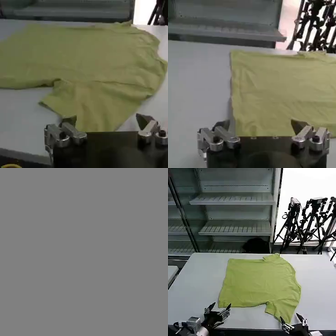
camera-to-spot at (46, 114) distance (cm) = 26
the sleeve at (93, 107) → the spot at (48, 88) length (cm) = 11
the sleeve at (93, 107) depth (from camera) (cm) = 26
